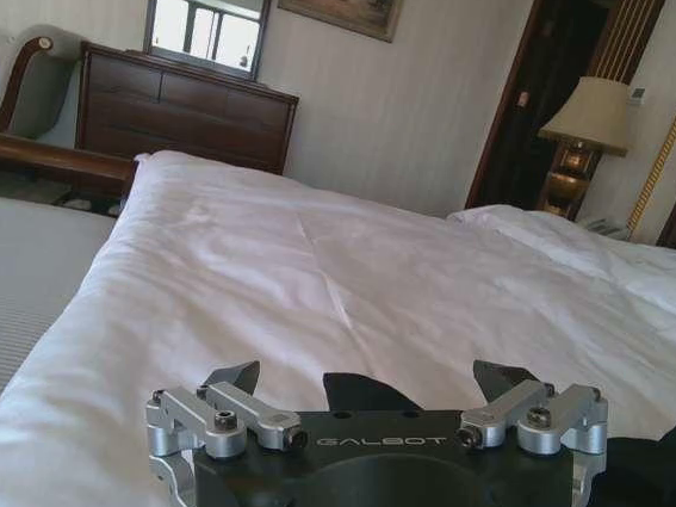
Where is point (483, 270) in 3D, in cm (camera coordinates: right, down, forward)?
(29.9, 3.5, 96.3)

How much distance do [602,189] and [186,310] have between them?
2.570 meters

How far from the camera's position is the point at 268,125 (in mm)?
2777

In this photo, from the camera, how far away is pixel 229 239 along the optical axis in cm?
75.9

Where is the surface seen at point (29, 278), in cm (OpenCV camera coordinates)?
(-54.3, 4.4, 82.6)

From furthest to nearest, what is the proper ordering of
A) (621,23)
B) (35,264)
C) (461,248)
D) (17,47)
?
(621,23) → (17,47) → (461,248) → (35,264)

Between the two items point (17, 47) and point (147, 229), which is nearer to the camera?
point (147, 229)

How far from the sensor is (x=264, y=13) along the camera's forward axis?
2960 millimetres

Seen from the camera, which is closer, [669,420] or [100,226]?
[669,420]

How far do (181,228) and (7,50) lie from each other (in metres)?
2.094

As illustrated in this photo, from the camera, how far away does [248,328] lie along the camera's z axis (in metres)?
0.500

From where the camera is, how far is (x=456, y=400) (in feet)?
1.485

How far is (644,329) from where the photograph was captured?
0.853 m

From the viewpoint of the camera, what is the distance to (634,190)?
230.4cm

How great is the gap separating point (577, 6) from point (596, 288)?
9.872 feet

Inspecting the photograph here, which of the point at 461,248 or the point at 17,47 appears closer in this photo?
the point at 461,248

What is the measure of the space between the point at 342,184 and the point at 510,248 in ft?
7.553

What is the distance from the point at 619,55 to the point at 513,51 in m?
1.052

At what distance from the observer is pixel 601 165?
2.532m

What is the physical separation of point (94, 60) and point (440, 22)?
2217 millimetres

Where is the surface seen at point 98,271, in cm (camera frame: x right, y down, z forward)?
(-29.7, 2.2, 58.2)

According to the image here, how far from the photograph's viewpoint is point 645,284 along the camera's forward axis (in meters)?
1.094

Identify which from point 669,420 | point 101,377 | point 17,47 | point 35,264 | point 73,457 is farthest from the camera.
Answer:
point 17,47
